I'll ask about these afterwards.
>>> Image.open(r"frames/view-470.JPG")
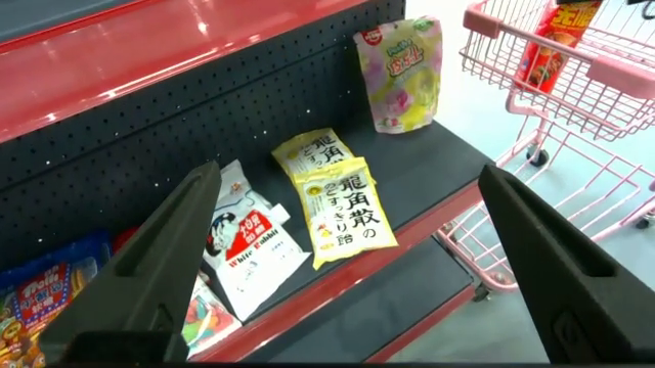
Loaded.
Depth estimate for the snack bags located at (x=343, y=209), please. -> ~0.556 m
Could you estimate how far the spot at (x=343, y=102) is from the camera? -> ~0.702 m
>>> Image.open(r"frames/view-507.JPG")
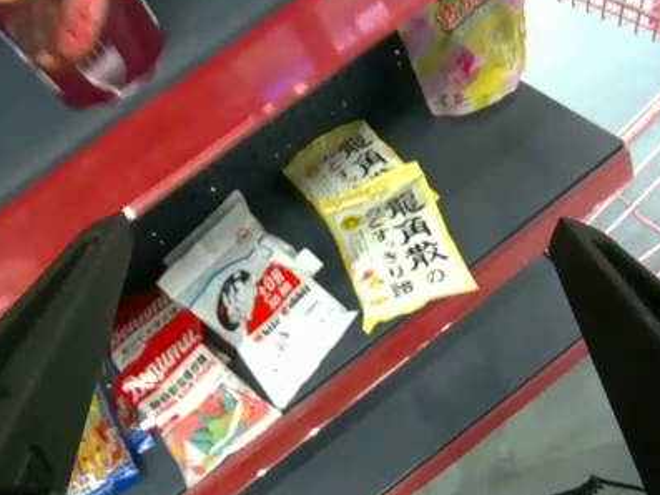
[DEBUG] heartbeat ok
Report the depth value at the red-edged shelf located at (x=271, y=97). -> ~0.293 m
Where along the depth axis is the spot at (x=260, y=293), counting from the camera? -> ~0.636 m
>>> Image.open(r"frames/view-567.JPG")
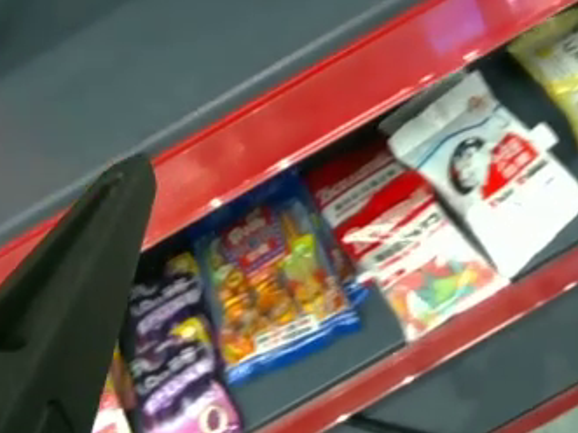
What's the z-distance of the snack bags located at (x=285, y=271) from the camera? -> ~0.688 m
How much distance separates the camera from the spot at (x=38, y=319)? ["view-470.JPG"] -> ~0.482 m
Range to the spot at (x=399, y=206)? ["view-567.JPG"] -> ~0.656 m
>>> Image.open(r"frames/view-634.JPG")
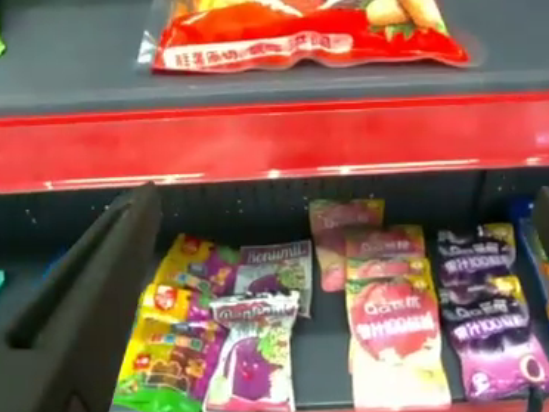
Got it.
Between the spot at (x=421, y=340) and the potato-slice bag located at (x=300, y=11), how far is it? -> ~0.431 m
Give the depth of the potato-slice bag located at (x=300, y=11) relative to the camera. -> ~0.271 m
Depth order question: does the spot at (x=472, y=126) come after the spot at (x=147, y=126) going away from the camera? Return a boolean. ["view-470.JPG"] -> true
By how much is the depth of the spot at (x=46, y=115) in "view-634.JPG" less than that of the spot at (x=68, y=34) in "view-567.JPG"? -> 0.128 m
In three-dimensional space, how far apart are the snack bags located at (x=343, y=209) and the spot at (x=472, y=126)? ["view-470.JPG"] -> ~1.023 m
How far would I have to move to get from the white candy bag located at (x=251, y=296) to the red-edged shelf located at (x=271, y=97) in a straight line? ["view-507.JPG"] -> ~0.374 m
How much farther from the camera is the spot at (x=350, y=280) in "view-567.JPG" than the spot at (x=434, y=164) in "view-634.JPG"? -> 0.410 m
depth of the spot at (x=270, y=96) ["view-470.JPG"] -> ~0.610 m
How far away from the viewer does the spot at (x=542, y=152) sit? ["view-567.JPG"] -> ~0.634 m
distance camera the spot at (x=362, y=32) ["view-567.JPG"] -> ~0.290 m
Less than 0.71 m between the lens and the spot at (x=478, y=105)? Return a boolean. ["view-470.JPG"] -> false
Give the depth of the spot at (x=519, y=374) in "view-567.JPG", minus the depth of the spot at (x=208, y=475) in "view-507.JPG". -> 0.343 m
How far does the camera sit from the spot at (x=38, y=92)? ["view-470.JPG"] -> ~0.171 m
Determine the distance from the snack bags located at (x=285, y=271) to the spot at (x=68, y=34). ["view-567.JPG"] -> ~0.374 m
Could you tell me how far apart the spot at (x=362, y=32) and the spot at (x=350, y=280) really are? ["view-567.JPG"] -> ~0.420 m
